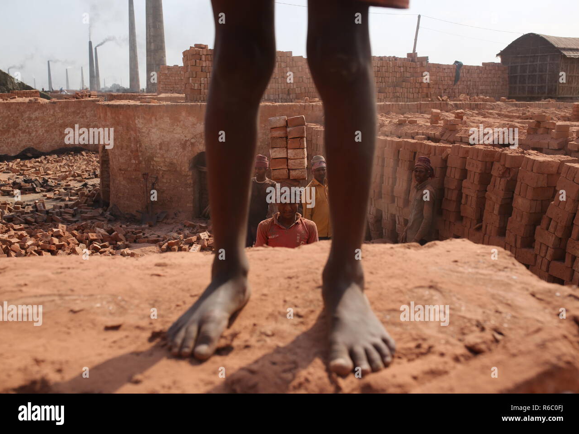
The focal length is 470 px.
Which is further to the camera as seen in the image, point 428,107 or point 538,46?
point 538,46

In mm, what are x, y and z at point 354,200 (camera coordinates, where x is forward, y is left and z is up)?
(1602, -222, 57)

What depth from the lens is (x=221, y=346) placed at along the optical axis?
1502 millimetres

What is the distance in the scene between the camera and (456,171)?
245 inches

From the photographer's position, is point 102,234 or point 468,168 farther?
point 102,234

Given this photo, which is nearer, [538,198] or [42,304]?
[42,304]

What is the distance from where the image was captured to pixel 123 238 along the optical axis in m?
9.61

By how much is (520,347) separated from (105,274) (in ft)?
5.48

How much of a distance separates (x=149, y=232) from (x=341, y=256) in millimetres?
9731

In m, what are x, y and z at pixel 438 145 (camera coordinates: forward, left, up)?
(6.58, -2.09, 1.01)

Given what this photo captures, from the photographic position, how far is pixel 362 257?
2.25 meters

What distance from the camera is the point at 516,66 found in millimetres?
23441

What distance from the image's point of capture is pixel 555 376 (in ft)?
4.22

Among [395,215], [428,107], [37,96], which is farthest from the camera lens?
[37,96]

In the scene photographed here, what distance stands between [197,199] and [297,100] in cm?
661

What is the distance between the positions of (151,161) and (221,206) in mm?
10421

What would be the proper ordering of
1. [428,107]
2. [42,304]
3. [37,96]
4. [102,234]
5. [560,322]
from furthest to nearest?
[37,96], [428,107], [102,234], [42,304], [560,322]

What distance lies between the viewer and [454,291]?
5.88 feet

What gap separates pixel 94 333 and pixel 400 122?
30.9 feet

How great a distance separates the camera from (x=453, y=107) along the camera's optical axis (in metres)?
16.6

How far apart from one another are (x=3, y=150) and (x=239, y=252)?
2026 centimetres

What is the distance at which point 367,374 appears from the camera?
1.33 meters

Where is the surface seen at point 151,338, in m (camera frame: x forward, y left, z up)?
(1.57, 0.46, -0.41)
